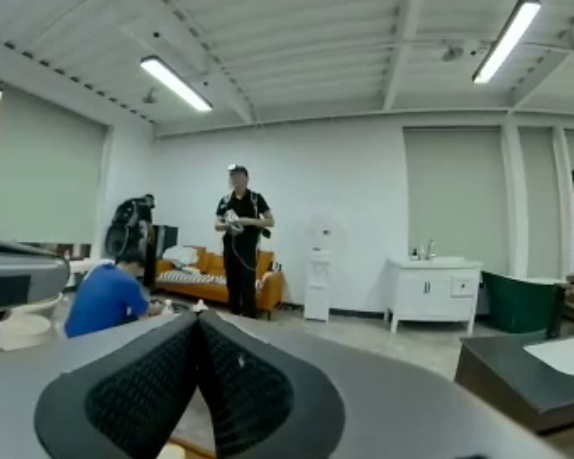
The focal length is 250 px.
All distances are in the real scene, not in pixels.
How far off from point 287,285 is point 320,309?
0.59 meters

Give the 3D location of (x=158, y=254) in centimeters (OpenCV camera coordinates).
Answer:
(-182.9, 41.8, 342.0)

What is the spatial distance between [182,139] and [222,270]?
2305 mm

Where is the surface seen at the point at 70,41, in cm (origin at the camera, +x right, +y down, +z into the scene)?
(-203.3, -189.0, 150.6)

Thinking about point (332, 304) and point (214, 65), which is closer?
point (214, 65)

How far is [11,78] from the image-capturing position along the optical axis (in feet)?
4.64

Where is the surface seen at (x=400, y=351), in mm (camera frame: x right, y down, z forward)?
(1106, 1137, 2420)

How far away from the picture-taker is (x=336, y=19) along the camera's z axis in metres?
1.83

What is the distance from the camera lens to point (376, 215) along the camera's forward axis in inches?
134.15

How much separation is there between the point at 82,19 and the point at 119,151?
2207 mm

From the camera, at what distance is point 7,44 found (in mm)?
1191

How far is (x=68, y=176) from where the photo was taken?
2.57 meters

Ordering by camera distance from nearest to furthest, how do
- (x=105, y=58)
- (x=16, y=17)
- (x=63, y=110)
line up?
(x=16, y=17), (x=105, y=58), (x=63, y=110)

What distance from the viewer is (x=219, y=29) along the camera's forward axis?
1.82 meters

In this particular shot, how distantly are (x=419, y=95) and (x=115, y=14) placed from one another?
359.6 centimetres

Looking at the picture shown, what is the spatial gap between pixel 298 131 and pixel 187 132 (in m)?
1.82

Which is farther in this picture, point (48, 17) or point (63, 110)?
point (63, 110)

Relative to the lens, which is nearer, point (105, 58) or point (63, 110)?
point (105, 58)

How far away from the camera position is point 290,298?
3.58 m

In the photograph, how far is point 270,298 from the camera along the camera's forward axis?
317.7 centimetres

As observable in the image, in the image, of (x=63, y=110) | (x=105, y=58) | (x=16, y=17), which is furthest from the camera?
(x=63, y=110)

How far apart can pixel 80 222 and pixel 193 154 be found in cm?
210.5

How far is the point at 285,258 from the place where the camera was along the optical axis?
141.64 inches
